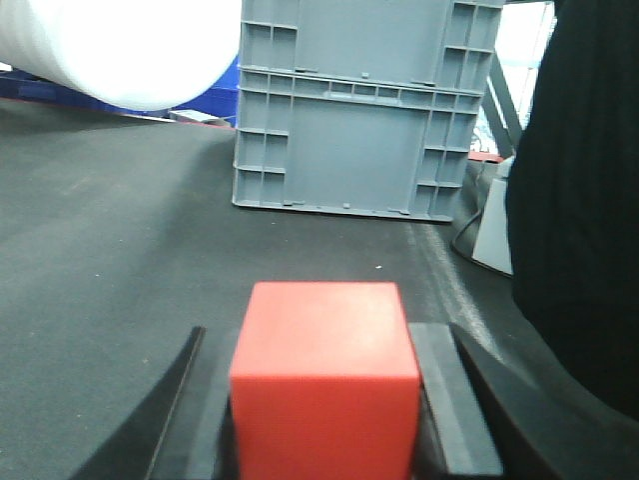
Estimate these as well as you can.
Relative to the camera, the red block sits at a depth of 3 inches.
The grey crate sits 32 inches from the camera.
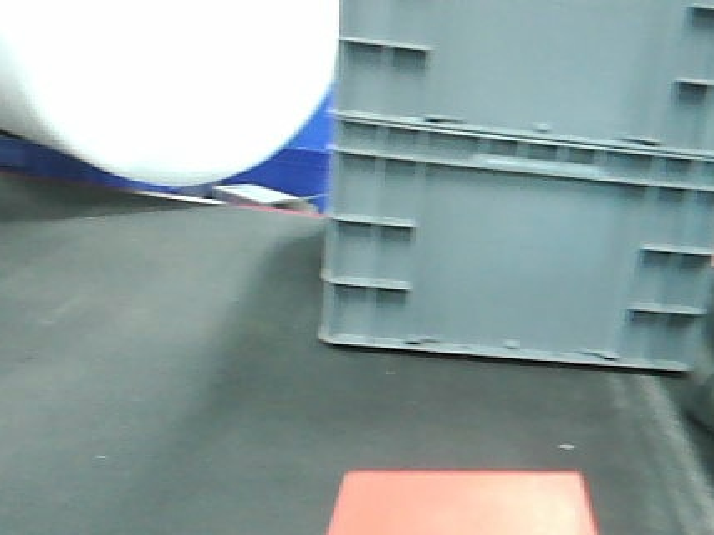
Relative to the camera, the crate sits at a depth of 32 inches.
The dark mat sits 26 inches from the camera.
